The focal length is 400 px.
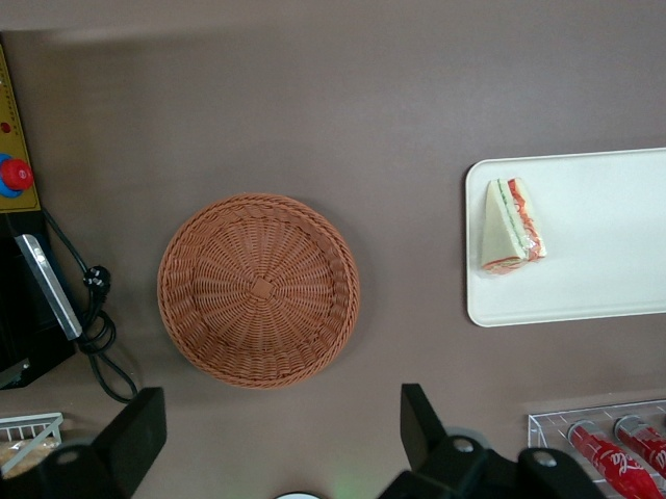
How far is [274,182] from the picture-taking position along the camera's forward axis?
0.616m

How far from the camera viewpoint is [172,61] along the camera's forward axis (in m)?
0.585

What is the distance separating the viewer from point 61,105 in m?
0.591

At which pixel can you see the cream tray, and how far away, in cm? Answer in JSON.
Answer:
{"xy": [593, 281], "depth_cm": 65.3}

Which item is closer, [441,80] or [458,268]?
[441,80]

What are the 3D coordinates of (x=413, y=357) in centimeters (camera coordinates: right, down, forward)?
(12.9, 17.0, 66.9)

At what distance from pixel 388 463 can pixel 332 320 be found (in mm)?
289

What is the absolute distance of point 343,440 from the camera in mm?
691

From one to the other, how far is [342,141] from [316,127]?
0.044 m

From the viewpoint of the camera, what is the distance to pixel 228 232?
0.608m

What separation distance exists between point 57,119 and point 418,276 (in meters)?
0.596

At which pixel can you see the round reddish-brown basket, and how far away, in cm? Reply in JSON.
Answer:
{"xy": [258, 289], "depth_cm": 62.9}

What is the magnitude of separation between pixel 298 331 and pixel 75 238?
0.375m

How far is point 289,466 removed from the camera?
0.696 m

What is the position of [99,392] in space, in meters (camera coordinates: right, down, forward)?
(-0.393, 0.228, 0.665)

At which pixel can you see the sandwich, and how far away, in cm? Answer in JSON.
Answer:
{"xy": [512, 227], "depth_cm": 57.0}

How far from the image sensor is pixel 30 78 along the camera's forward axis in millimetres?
584

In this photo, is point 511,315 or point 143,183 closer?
point 143,183

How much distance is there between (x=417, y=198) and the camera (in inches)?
24.65

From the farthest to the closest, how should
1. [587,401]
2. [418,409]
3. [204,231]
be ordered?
[587,401] → [204,231] → [418,409]
